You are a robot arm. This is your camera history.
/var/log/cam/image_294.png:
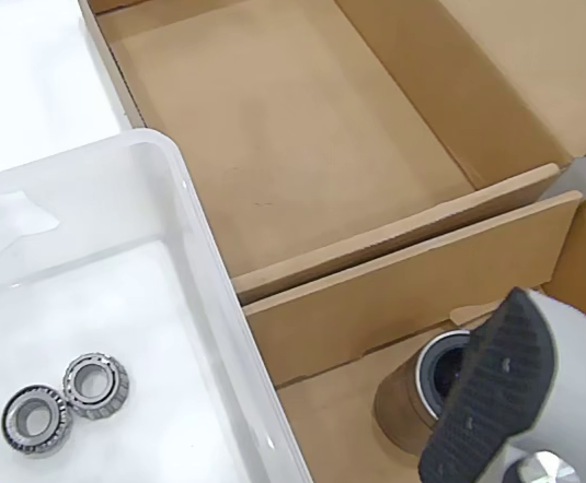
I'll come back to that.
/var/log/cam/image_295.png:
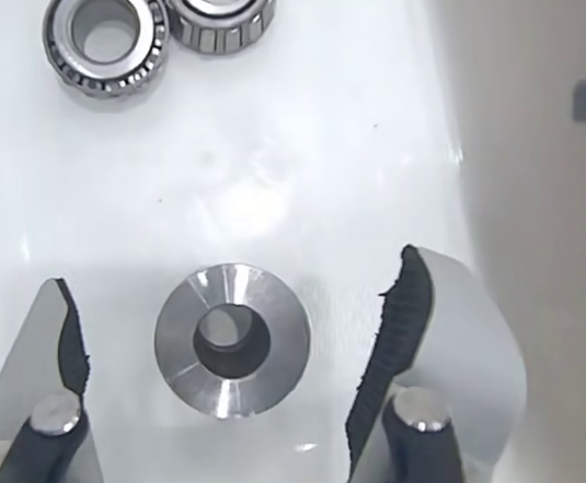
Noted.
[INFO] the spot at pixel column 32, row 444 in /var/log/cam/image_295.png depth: 8 centimeters.
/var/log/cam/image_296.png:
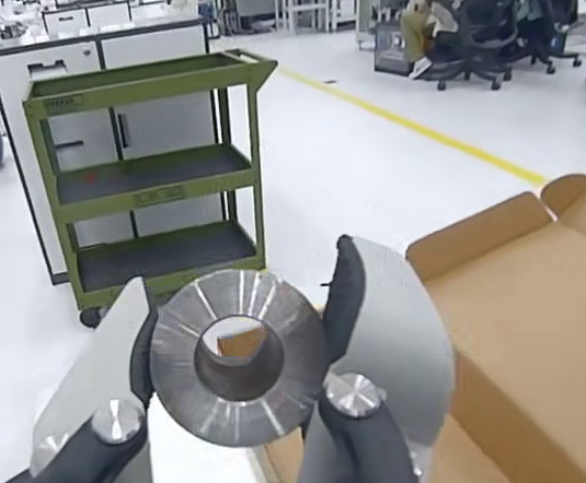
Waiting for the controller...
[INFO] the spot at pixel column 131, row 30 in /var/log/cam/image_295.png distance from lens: 16 centimeters.
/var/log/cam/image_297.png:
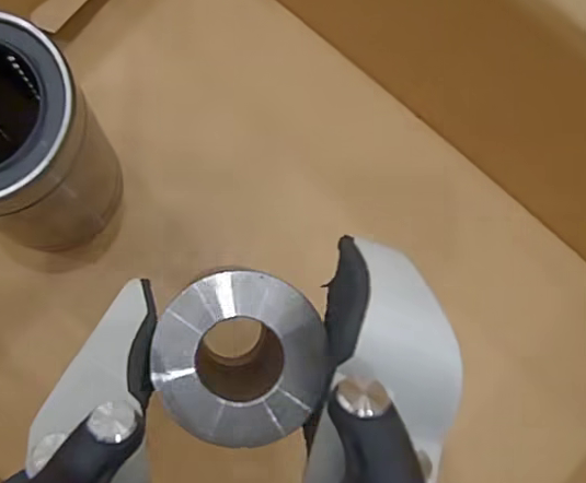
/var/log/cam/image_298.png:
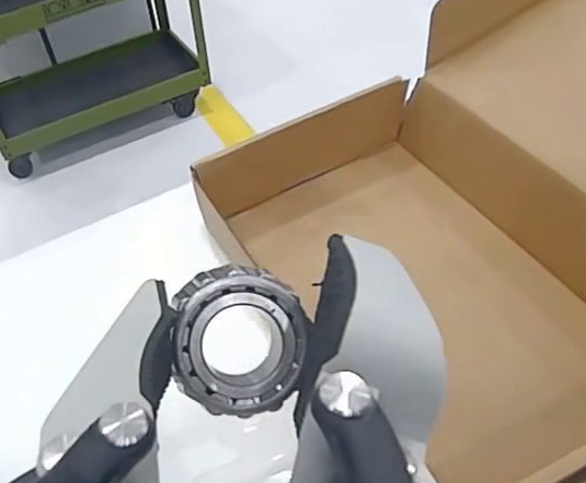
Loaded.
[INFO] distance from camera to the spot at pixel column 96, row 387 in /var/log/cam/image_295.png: 16 centimeters.
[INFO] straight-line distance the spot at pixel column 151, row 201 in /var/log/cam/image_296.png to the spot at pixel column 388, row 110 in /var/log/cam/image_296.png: 219 centimeters.
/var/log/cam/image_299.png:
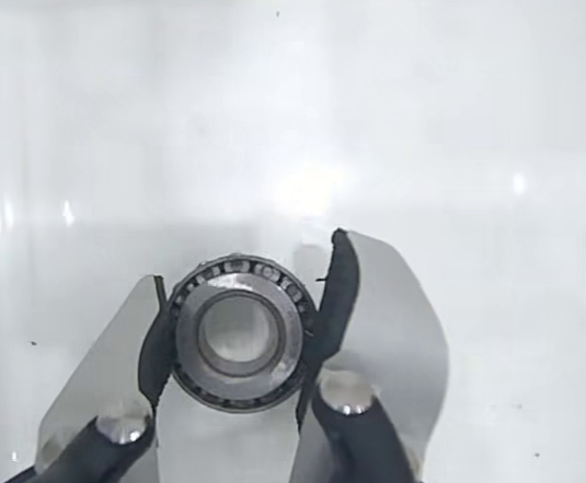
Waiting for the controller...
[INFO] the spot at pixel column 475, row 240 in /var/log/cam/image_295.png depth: 18 centimeters.
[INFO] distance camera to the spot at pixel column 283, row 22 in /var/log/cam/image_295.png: 18 centimeters.
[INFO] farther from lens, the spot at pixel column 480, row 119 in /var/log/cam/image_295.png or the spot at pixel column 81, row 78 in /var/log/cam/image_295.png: The spot at pixel column 480, row 119 in /var/log/cam/image_295.png.
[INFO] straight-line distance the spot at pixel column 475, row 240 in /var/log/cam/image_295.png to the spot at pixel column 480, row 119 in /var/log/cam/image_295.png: 4 centimeters.
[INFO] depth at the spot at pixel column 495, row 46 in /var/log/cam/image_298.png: 47 centimeters.
